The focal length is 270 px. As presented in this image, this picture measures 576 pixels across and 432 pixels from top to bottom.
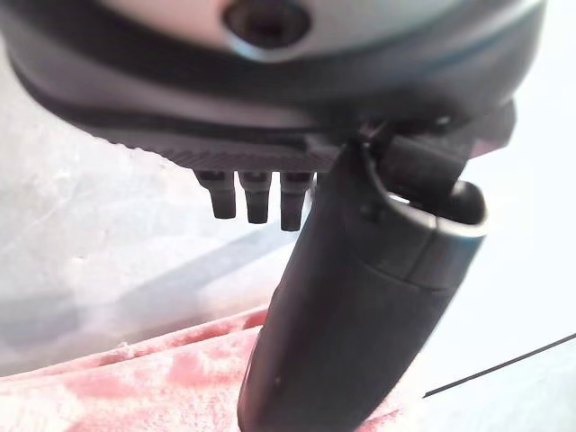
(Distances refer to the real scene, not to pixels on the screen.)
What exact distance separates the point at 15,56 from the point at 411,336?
0.381 feet

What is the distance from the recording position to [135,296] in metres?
0.24

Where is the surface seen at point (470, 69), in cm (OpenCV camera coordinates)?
(3.0, -2.6, 4.6)

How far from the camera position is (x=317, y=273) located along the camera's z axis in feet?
0.21

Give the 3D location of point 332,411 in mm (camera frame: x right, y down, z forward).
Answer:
(12, 49, 73)

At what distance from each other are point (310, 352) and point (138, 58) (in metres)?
0.07

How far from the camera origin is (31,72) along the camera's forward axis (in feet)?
0.22

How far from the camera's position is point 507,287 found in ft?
1.07

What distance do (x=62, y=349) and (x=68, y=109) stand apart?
258 mm

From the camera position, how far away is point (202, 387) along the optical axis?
0.611ft

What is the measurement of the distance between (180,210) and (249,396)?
186 millimetres

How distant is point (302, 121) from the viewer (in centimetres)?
5.3

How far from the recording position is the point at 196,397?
7.27 inches

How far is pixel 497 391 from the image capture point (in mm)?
357

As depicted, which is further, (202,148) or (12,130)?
(12,130)

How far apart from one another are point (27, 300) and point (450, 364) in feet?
1.44

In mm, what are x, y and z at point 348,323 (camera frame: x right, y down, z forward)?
(13, 22, 61)

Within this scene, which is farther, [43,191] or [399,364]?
[43,191]

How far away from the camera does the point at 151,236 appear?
0.24 metres

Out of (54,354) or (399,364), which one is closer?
(399,364)

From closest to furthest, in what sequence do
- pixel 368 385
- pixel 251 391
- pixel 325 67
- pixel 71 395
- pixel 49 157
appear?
pixel 325 67 < pixel 368 385 < pixel 251 391 < pixel 71 395 < pixel 49 157

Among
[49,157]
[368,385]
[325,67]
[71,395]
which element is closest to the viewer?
[325,67]

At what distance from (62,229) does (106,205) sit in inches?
1.61
